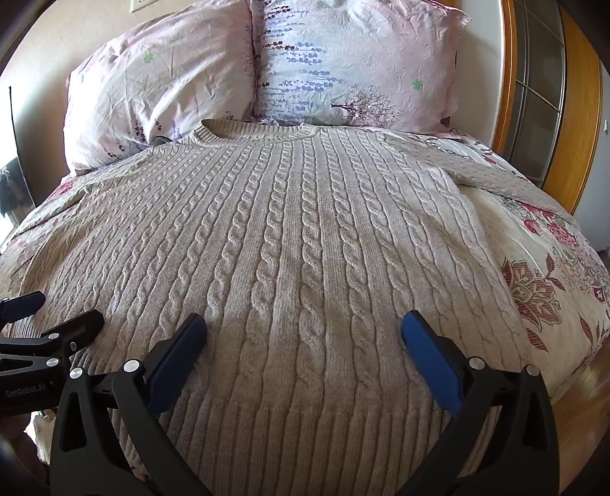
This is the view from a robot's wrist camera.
Between point <423, 379> and point <437, 268>, what's the distance (centimeters)? Tell me briefly.
Somewhere around 8 cm.
Farther one, point <304, 130> or point <154, 357>? Tell me briefly.
Point <304, 130> is deeper.
How far is point <439, 187> from me, looking through this camera (centimeters)? Tell me briefly.
That's 20 cm.
Along the viewing direction, how far away is point <437, 268> (centimeters)? Tell me briefly.
Around 14 cm.
Tell me whether point <149, 327> is closer to the camera than point <235, 211>. Answer yes or no.
yes
Where along the depth axis is point <423, 379>, counting from the camera (centimeters)? Tell me briefly.
9 cm from the camera.
How far from point <154, 357> is point <304, 130> (centimeters)? Tell me briefly.
approx 39 cm
If I drew a straight line from point <235, 211> to point <439, 187>, how long would it be (centimeters)? Tell me briefly.
Estimated: 19 cm.
